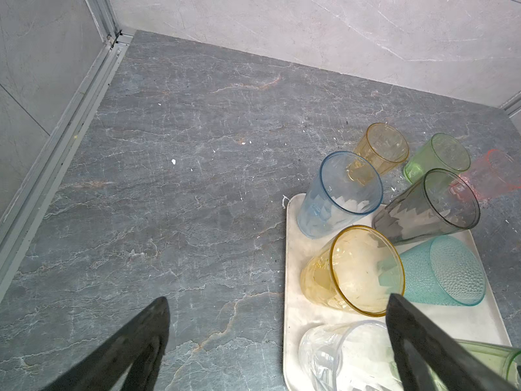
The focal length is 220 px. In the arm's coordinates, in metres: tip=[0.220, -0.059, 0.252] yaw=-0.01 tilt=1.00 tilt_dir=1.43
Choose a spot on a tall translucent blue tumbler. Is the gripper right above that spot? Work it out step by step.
Tall translucent blue tumbler: at (326, 216)
Where the gripper would land: (242, 317)
Gap right in the picture ~ 0.093 m
Gap up in the picture ~ 0.104 m
Picture right, in the arm's axes = (cos(yaw), sin(yaw)) = (cos(-0.01), sin(-0.01)) = (1.000, -0.010)
Picture up, in the arm's axes = (-sin(yaw), cos(yaw)) = (0.010, 1.000)
Move = gap right * picture right + gap up * picture up = 0.093 * (1.000, -0.010) + 0.104 * (0.010, 1.000) = (0.094, 0.103) m
Target = tip + move = (0.220, -0.059) + (0.094, 0.103) = (0.314, 0.044) m
Length of the move = sqrt(0.094**2 + 0.103**2) = 0.139 m
Lined up (within 0.02 m)? 0.139 >= 0.02, so no
